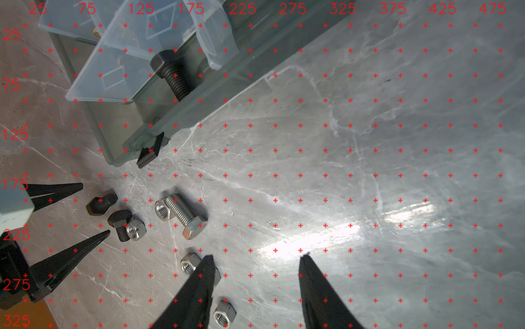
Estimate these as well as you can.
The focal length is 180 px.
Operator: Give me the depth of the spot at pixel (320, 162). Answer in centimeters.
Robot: 14.5
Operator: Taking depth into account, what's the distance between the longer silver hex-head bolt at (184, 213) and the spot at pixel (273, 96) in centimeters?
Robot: 14.7
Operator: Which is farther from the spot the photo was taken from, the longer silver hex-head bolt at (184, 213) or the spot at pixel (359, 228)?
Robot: longer silver hex-head bolt at (184, 213)
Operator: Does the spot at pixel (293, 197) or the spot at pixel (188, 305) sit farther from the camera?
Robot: spot at pixel (293, 197)
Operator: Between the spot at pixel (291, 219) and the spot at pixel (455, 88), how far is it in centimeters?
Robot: 13.5
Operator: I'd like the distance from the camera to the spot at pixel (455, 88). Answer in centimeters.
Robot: 10.6
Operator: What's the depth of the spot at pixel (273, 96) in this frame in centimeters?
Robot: 15.0
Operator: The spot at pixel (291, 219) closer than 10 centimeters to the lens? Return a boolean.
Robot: false
